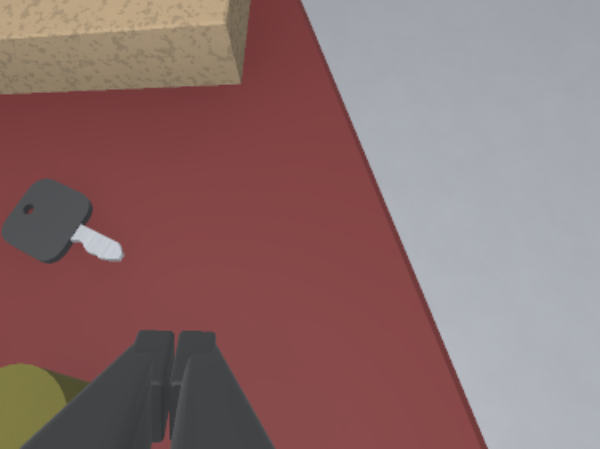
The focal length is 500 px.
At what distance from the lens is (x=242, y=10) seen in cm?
17.8

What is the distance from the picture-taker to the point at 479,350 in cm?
81.7

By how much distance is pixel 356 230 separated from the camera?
0.154 metres

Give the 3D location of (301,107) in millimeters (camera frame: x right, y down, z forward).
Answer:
(0, -40, 173)

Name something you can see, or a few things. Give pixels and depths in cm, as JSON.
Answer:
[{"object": "cylinder", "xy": [5, 417], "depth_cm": 10.5}, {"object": "key", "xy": [55, 224], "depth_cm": 15.7}]

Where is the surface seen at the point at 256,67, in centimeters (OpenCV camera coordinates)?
(-1.6, -5.7, 18.2)

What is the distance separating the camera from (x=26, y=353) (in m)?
0.143

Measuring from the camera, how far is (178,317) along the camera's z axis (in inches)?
5.74

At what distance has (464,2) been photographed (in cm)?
110.2

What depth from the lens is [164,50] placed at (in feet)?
0.533

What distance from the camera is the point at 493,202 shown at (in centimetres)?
91.5
